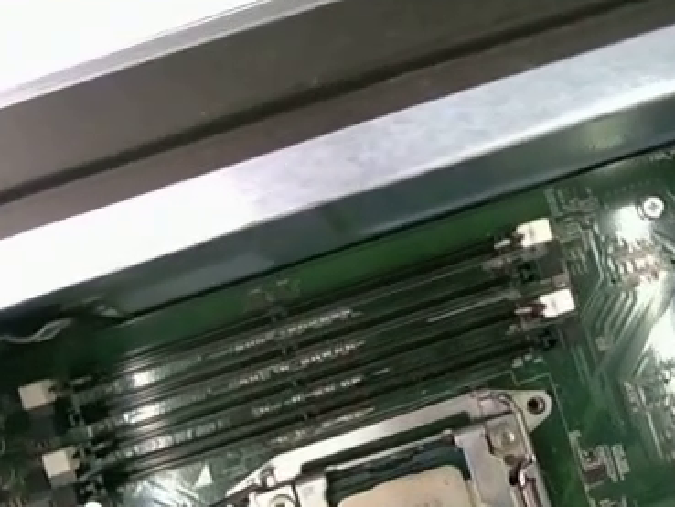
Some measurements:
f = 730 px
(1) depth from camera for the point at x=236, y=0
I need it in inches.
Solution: 10.1 in
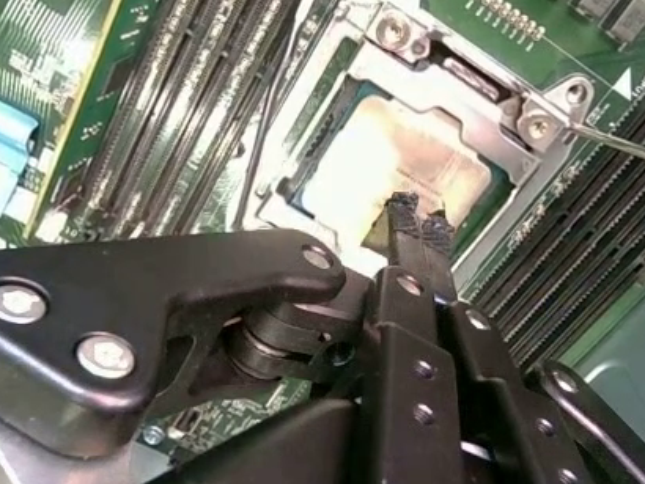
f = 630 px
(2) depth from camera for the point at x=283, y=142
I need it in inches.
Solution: 7.0 in
